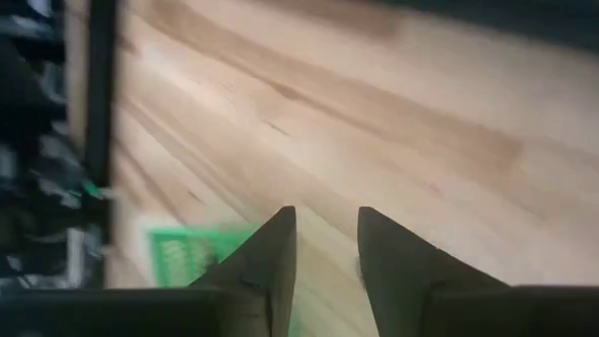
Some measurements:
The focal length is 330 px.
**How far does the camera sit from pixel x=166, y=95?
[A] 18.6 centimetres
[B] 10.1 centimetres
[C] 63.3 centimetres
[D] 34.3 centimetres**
[D]

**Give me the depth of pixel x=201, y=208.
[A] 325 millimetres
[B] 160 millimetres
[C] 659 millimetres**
[A]

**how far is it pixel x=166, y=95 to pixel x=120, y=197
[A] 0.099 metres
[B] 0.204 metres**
[B]

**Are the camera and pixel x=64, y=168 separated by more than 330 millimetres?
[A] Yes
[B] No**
[A]

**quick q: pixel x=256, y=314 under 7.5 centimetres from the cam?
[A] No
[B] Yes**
[B]

